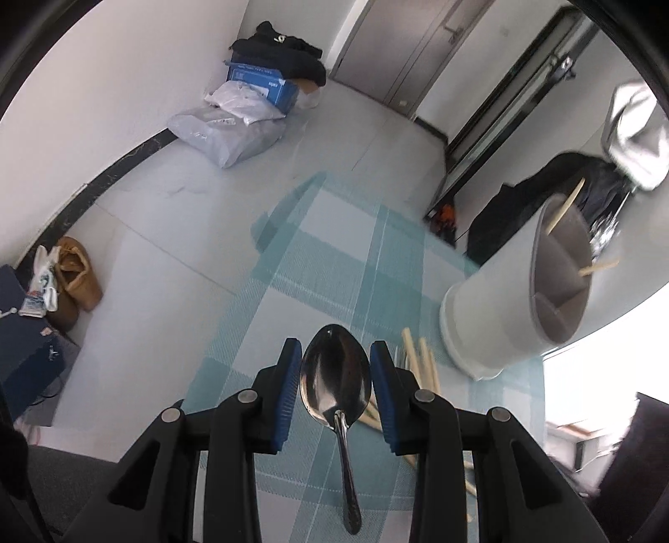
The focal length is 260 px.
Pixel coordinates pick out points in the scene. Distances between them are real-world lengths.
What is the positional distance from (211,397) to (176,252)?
58.9 centimetres

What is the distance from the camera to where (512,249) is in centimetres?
17.9

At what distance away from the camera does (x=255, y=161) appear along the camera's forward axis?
0.891m

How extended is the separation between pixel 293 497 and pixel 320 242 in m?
0.214

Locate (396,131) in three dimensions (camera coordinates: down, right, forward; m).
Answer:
(-1.017, 0.448, 1.640)

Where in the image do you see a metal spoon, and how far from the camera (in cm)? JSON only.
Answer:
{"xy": [337, 377], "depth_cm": 11.2}

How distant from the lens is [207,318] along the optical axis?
21.61 inches

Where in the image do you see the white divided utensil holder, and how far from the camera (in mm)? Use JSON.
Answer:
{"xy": [515, 293], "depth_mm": 164}

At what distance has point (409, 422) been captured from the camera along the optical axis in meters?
0.068

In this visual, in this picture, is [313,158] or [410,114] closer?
[313,158]

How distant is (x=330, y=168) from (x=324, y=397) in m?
1.061

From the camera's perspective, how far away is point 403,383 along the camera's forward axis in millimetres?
85

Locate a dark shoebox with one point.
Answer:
[24,356]

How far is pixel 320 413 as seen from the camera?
109mm

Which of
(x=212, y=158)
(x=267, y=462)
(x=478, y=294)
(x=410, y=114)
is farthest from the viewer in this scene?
(x=410, y=114)

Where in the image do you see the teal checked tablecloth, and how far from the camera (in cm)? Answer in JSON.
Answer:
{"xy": [318, 268], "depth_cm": 22.5}

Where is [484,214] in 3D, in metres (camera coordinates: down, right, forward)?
(-0.165, 0.420, 0.626)

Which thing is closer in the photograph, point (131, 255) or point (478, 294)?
point (478, 294)

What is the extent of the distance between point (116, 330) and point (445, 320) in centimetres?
65.9

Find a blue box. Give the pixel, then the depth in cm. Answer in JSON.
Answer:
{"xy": [259, 81], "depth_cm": 85.8}

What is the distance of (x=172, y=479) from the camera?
0.131 ft

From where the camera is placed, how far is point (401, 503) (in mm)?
135
